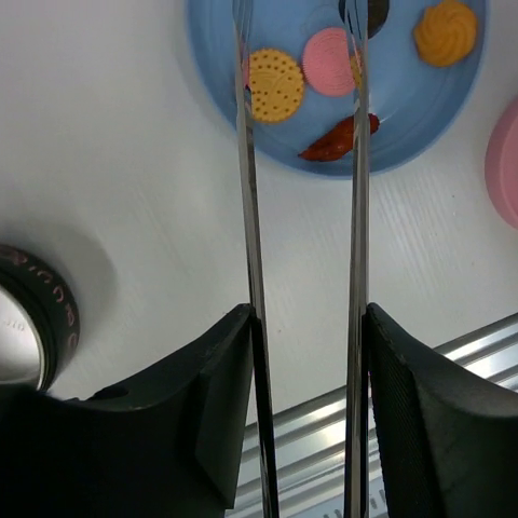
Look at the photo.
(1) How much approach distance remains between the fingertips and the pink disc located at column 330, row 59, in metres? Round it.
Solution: 0.21 meters
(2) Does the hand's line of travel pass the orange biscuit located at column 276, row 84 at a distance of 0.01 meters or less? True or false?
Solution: false
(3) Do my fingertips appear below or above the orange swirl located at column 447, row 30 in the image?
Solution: below
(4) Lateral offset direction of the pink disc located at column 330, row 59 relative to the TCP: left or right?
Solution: right
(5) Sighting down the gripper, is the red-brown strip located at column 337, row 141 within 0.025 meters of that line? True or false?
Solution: false
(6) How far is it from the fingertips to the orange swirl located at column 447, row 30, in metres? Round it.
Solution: 0.23 meters
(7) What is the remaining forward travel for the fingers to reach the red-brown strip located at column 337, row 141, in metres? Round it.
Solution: 0.17 meters
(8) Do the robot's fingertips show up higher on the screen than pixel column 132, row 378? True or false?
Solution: true
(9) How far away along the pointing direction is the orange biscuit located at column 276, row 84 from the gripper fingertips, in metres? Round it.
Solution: 0.19 meters
